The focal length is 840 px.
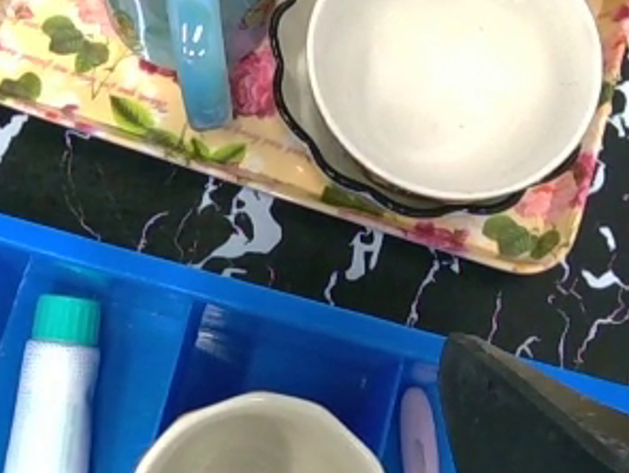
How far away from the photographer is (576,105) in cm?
34.0

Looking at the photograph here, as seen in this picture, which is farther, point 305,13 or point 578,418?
point 305,13

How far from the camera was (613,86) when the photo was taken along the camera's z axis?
0.405 metres

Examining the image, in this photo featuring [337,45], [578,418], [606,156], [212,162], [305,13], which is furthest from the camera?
[606,156]

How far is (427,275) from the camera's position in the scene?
39.2 centimetres

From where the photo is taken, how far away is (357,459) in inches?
10.20

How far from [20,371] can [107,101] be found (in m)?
0.133

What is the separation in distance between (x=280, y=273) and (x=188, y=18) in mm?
134

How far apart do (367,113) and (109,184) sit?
130 millimetres

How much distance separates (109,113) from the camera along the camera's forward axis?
0.390 meters

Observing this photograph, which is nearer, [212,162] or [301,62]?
[301,62]

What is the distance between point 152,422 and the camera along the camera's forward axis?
1.165 feet

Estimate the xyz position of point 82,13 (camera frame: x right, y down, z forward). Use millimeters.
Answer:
(-114, -109, 398)

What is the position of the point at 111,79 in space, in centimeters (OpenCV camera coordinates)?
(-9.7, -7.5, 39.3)

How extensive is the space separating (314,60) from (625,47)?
0.603ft

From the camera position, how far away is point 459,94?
1.154ft

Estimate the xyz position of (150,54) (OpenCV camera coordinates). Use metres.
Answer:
(-0.075, -0.083, 0.377)

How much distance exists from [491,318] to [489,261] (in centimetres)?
2.7

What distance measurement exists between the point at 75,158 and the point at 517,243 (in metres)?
0.209

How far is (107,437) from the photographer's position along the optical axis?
0.352 metres

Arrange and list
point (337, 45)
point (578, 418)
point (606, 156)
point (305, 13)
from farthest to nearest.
point (606, 156), point (305, 13), point (337, 45), point (578, 418)

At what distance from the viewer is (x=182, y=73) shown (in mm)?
302

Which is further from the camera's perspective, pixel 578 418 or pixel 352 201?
pixel 352 201
